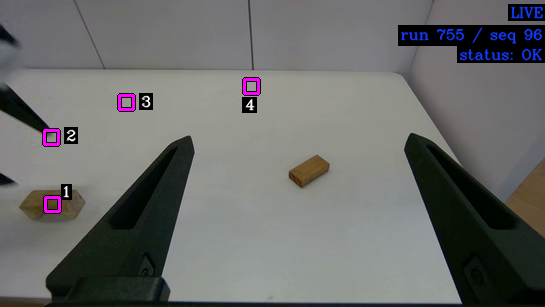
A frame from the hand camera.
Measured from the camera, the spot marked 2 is 53 cm away.
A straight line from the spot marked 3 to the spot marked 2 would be 16 cm long.
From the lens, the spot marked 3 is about 63 cm away.
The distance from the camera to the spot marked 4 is 68 cm.
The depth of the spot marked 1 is 36 cm.
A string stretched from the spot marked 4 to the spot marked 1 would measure 46 cm.
